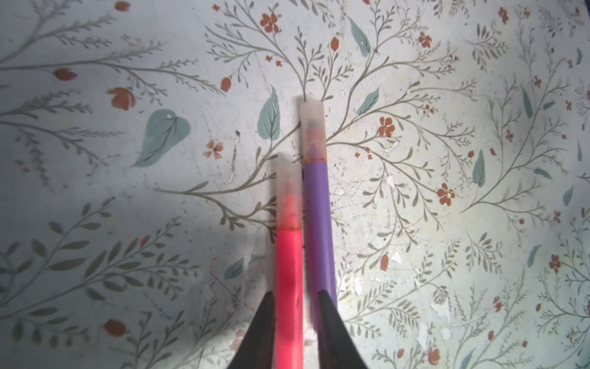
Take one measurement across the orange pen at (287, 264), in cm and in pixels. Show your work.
Actual size ≈ 1.4 cm
Edge pixels: (276, 264), (302, 264)
Size in the image = 302 − 276 = 26 px
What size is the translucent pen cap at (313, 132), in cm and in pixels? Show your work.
Actual size ≈ 3.9 cm
Edge pixels: (311, 100), (315, 162)
Size in the image = √((315 − 311)² + (162 − 100)²) = 62 px
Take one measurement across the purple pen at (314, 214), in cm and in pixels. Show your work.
Actual size ≈ 1.4 cm
Edge pixels: (306, 215), (330, 213)
Size in the image = √((330 − 306)² + (215 − 213)²) = 24 px
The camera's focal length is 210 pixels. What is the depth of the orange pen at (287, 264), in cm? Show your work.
Depth = focal length × actual size / size in the image = 210 × 1.4 / 26 = 11.3 cm
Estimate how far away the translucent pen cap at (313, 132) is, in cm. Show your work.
Depth = focal length × actual size / size in the image = 210 × 3.9 / 62 = 13.2 cm
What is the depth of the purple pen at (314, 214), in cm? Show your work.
Depth = focal length × actual size / size in the image = 210 × 1.4 / 24 = 12.2 cm
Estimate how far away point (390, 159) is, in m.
0.157
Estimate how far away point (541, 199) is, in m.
0.214
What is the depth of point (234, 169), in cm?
12.1
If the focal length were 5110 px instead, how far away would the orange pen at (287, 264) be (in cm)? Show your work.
Depth = focal length × actual size / size in the image = 5110 × 1.4 / 26 = 275.2 cm
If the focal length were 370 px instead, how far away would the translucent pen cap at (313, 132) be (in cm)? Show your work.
Depth = focal length × actual size / size in the image = 370 × 3.9 / 62 = 23.3 cm
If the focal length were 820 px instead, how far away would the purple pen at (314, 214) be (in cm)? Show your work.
Depth = focal length × actual size / size in the image = 820 × 1.4 / 24 = 47.8 cm
